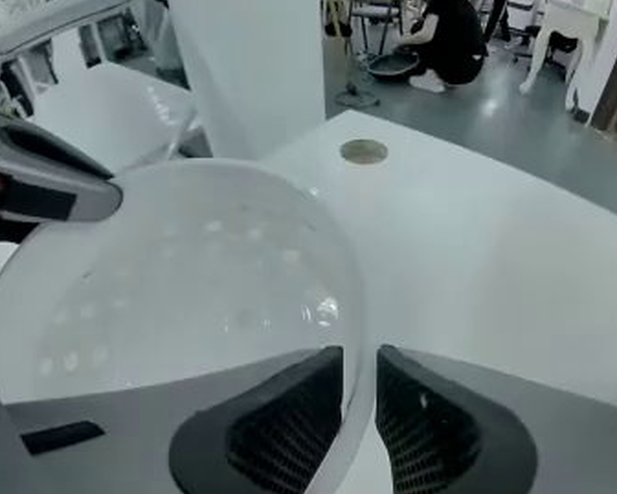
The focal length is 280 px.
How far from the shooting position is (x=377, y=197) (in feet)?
0.88

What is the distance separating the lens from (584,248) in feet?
0.61

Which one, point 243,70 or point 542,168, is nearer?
point 243,70

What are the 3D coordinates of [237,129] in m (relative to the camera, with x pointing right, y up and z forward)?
(-0.155, 0.243, 0.552)

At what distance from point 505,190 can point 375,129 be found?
0.19m

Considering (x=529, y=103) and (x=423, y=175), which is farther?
(x=529, y=103)

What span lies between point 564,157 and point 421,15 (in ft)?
4.15

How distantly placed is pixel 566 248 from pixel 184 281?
12.71 inches

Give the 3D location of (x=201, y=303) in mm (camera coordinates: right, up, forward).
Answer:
(-71, -38, 182)

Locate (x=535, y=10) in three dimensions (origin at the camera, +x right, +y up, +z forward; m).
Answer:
(2.744, 2.969, 1.970)

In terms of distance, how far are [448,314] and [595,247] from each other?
182 millimetres

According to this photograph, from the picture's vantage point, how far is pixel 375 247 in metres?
0.23

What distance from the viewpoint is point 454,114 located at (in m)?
1.40

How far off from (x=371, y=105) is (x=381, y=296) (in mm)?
1633

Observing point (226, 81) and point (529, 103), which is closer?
point (226, 81)

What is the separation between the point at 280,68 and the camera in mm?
512

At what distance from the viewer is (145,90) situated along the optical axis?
1021 millimetres

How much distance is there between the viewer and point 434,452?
69 mm

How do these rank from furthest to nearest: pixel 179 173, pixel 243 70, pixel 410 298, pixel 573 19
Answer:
pixel 573 19
pixel 243 70
pixel 410 298
pixel 179 173

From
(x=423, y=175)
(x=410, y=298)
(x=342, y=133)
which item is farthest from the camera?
(x=342, y=133)

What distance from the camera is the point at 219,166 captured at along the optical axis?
166mm

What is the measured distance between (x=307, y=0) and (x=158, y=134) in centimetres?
55.1

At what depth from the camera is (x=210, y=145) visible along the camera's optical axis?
71.2 cm
